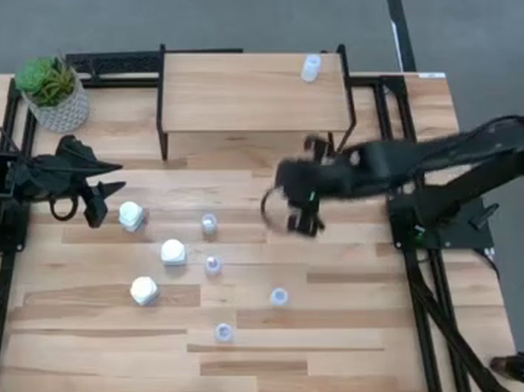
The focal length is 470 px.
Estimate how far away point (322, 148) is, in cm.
84.0
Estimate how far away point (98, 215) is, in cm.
80.8
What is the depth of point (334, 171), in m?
0.689
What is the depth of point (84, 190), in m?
0.848
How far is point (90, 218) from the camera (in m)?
0.818
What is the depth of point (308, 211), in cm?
81.6
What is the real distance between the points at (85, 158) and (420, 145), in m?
0.529
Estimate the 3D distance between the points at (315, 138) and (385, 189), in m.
0.192
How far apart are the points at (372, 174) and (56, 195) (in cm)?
52.2
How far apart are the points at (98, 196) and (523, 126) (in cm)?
66.3
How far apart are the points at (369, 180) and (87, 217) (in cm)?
47.7
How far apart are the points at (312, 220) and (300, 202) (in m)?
0.036
